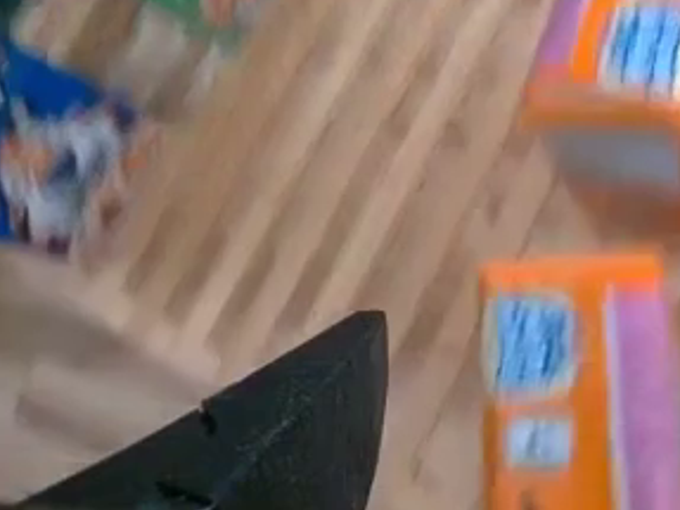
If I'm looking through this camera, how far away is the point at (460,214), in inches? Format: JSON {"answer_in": 12.2}
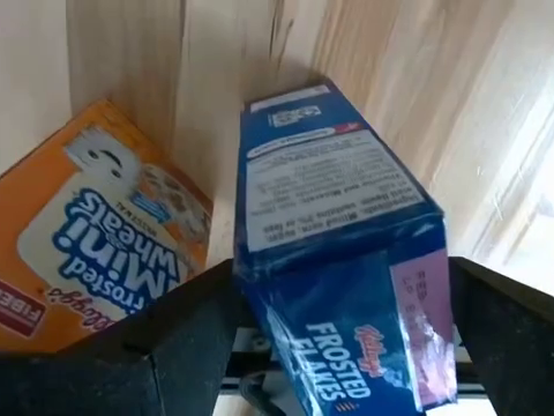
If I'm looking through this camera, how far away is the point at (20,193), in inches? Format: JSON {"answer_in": 4.2}
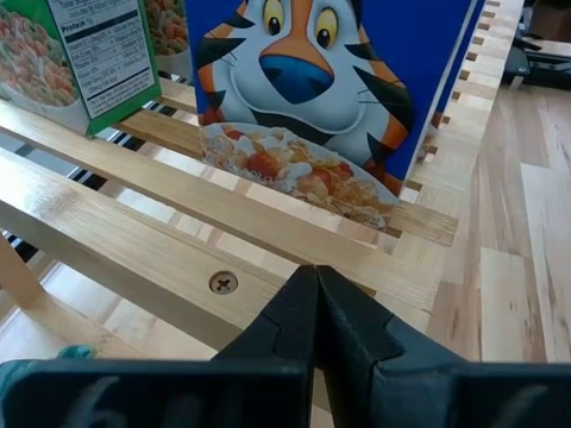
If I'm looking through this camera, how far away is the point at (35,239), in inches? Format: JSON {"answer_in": 5.6}
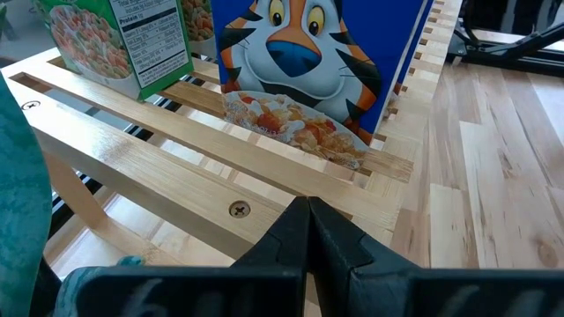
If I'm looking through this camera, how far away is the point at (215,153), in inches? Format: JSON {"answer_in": 5.3}
